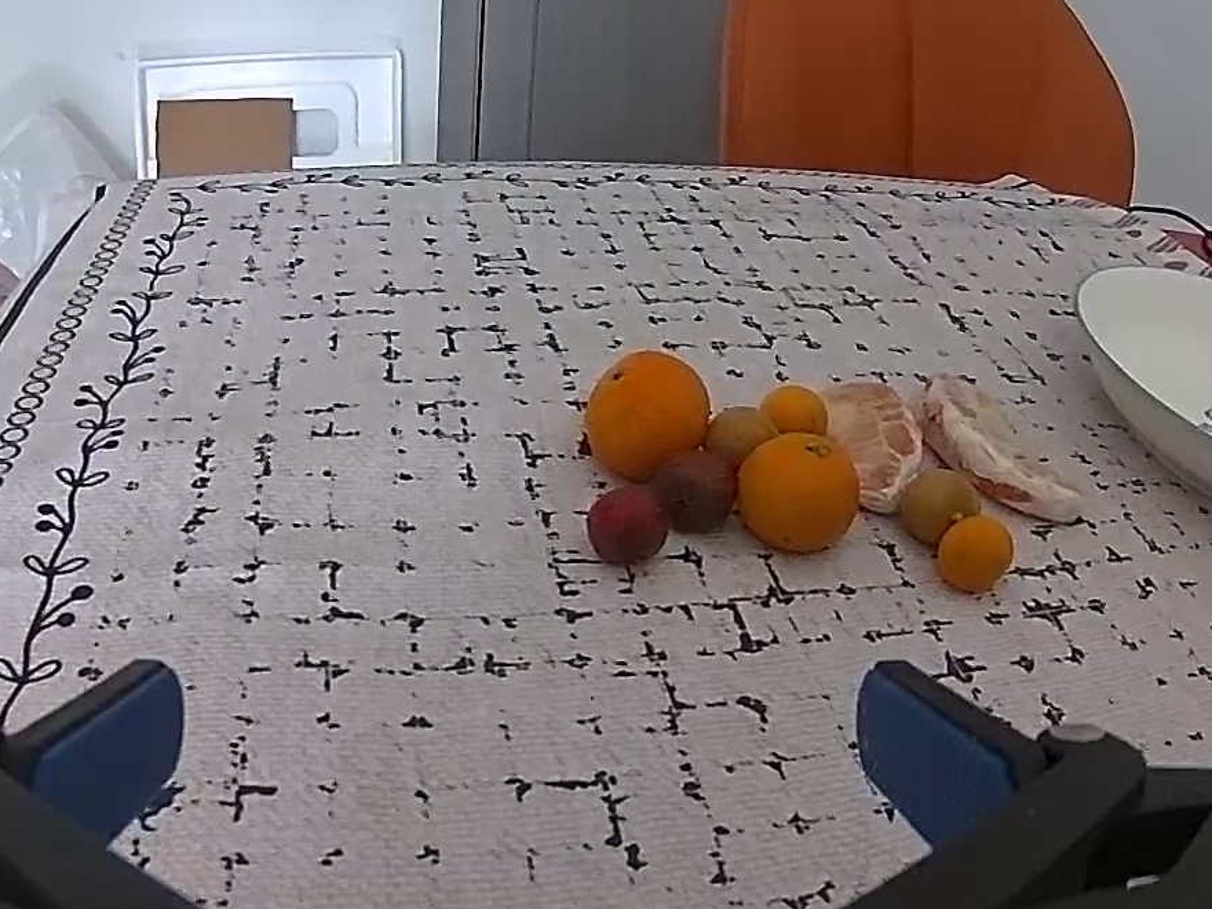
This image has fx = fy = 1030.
Prompt: Would the large round orange at (x=646, y=411) turn out too wide for fingers spreading to 3 centimeters? Write 1 for yes and 0 for no.
Response: 1

Prompt: Which 3D move takes the small dark red fruit at (x=623, y=517) to the large round orange at (x=646, y=411), stated as camera left/right, up/down and forward/back distances?
Response: right: 1.0 centimeters / up: 3.1 centimeters / forward: 2.9 centimeters

